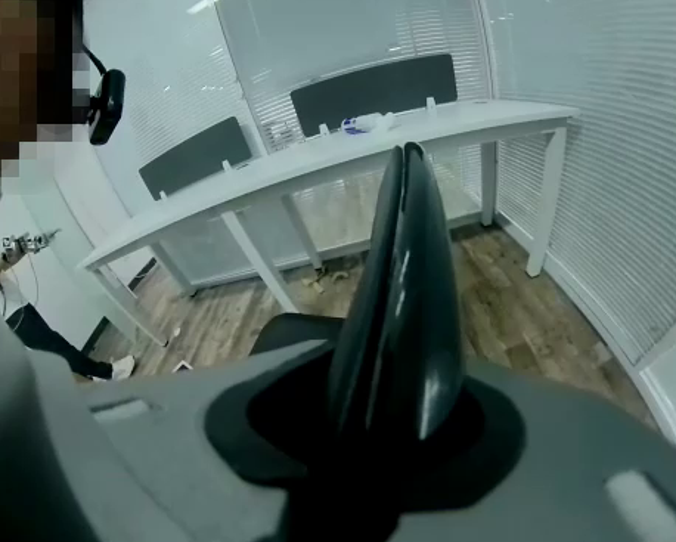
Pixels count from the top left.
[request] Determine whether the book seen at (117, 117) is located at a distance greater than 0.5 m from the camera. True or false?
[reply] Not in this picture
